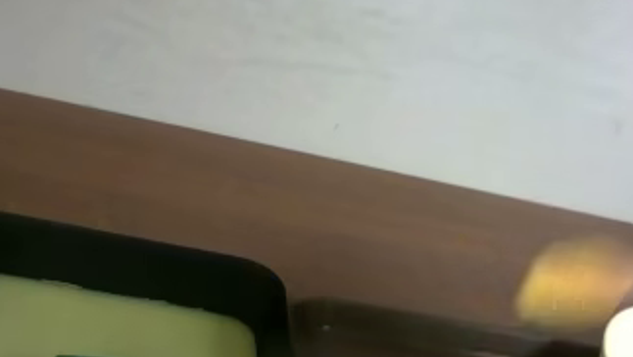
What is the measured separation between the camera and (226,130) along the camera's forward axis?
0.635 meters

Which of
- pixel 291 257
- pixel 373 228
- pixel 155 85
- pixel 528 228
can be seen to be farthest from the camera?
pixel 528 228

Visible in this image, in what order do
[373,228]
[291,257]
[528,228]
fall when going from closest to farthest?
[291,257], [373,228], [528,228]

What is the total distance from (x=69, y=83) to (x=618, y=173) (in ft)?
1.852

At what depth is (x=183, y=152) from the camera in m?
0.576

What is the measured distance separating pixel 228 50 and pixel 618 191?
17.17 inches

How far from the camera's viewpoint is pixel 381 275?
1.612 ft

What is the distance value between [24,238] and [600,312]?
0.445 meters

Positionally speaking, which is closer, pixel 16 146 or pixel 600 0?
pixel 16 146

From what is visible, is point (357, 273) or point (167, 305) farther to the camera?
point (357, 273)

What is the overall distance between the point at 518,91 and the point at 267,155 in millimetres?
248

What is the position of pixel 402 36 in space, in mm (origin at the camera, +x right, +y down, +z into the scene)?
(76, -130, 613)

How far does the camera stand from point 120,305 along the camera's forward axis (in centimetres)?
35.4

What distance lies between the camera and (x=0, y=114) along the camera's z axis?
1.755 feet

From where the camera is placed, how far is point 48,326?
32.3cm

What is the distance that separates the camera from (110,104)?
1.989 ft

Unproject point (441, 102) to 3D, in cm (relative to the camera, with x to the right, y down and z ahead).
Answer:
(11.8, -7.2, 65.1)

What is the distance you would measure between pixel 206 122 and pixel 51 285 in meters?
0.306

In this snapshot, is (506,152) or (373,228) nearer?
(373,228)

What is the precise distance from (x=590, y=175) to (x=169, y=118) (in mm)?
438

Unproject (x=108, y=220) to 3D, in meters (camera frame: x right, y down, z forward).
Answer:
(-0.150, 0.030, 0.442)

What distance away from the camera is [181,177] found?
0.533 meters

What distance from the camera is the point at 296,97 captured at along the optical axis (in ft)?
2.060
